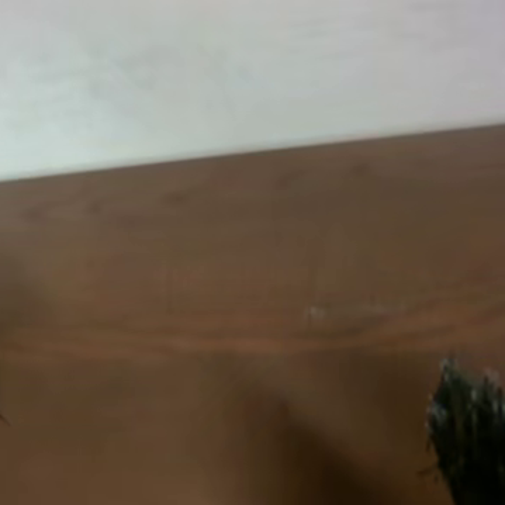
jaw tip to the wooden side board at [206, 310] distance:
31.4 cm
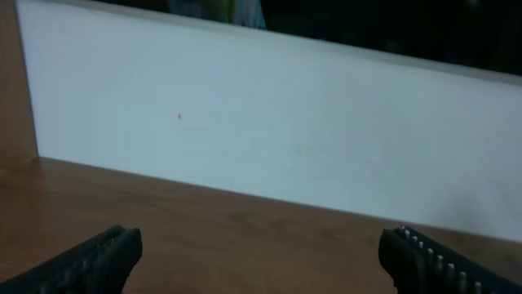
jaw tip to the wooden side board at [232, 243] distance:
42.4 cm
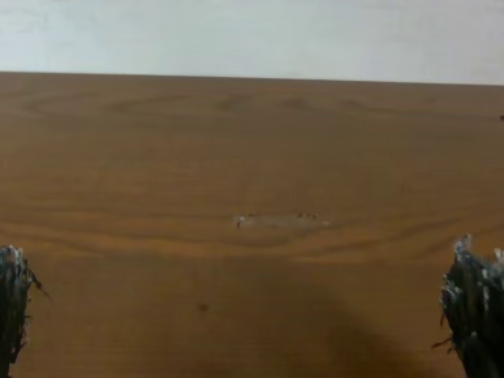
jaw tip to the wooden side board at [97, 170] distance:
34.2 cm
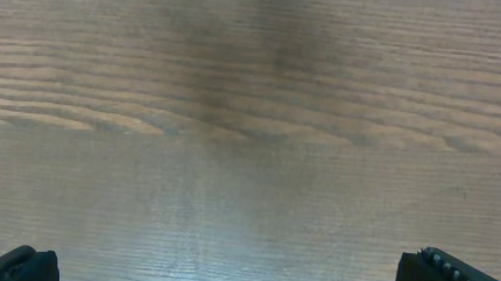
jaw tip to the wooden side board at [228, 241] distance:
21.9 cm
